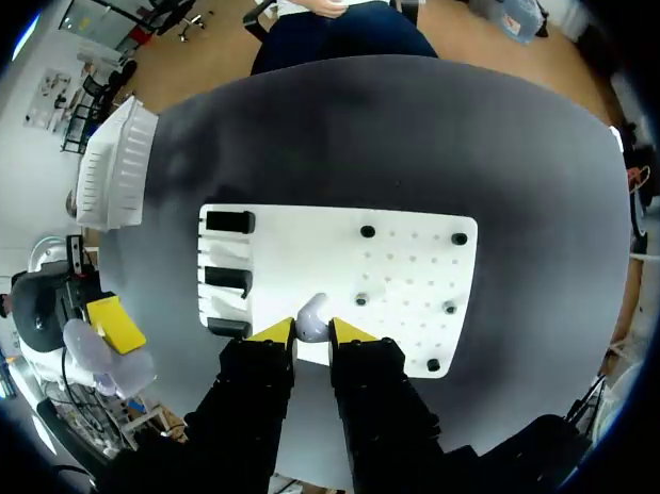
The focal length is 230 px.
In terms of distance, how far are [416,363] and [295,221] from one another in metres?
0.18

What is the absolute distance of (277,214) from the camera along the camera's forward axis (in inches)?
8.43

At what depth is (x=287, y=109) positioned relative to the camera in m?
0.21

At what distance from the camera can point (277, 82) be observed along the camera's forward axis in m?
0.22

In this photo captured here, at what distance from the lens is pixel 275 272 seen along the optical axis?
218 mm

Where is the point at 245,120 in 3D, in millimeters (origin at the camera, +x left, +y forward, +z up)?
(101, 229, 153)

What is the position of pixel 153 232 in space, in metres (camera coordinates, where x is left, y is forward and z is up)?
(0.286, 0.284, 0.021)

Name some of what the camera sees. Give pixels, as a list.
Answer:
- small white earbud [309,314]

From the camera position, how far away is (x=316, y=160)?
0.21 meters

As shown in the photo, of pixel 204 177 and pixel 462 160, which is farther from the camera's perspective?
pixel 204 177

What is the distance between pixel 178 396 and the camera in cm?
30.6

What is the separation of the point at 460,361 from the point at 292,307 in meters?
0.18

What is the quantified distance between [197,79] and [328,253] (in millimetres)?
1964

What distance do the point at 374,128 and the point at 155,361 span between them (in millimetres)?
549

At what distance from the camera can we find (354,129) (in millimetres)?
198

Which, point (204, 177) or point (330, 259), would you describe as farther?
point (204, 177)

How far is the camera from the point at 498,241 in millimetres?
169

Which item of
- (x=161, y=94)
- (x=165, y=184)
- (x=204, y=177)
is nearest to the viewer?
(x=204, y=177)
